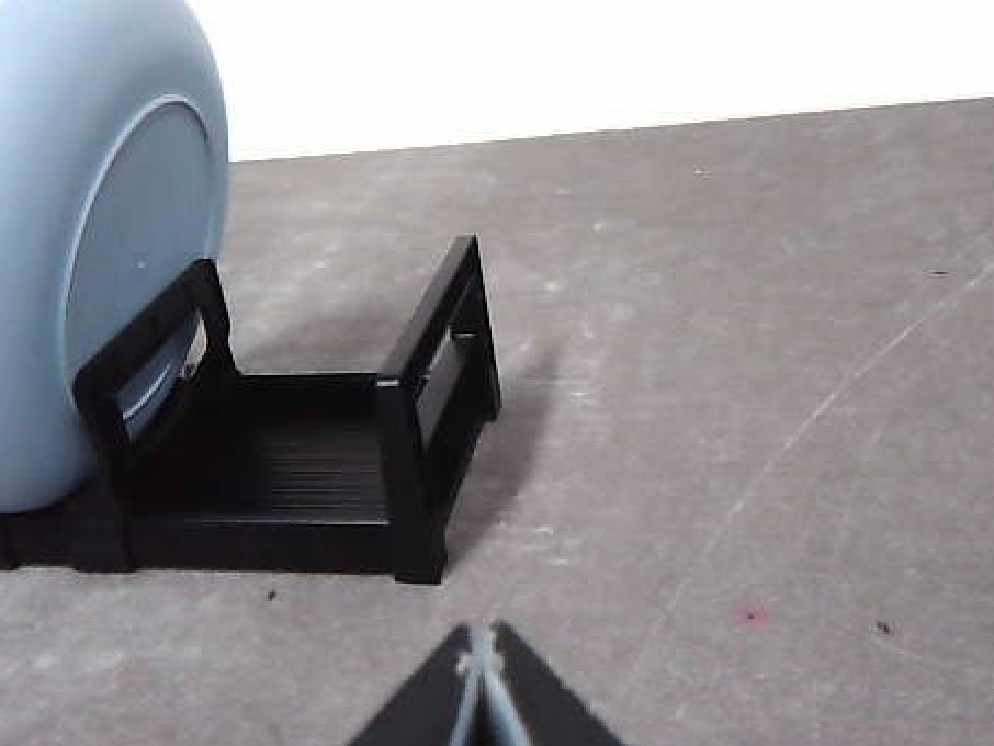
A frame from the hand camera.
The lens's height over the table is 21.5 cm.
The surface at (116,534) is 1.6 cm above the table.
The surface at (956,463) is 0.0 cm above the table.
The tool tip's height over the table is 12.0 cm.
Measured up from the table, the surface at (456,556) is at 0.0 cm.
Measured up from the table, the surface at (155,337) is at 6.6 cm.
